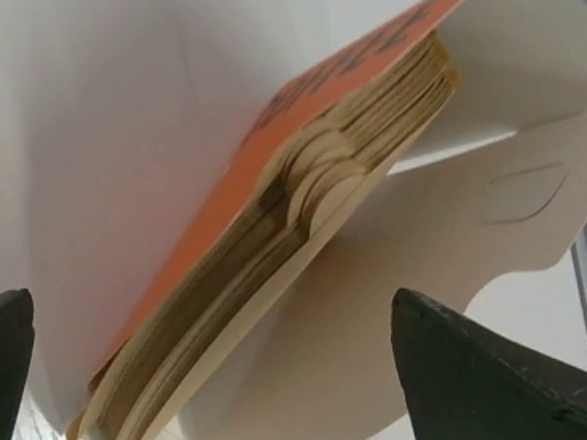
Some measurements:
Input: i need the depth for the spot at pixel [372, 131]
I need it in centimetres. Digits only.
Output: 14.8
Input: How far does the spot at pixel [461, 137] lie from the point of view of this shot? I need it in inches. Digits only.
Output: 8.0
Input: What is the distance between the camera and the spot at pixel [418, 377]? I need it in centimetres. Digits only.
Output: 13.3
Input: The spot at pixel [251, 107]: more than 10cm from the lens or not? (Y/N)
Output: Y
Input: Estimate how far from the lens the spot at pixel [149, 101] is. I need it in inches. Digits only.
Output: 8.7
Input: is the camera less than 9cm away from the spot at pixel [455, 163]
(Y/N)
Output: N
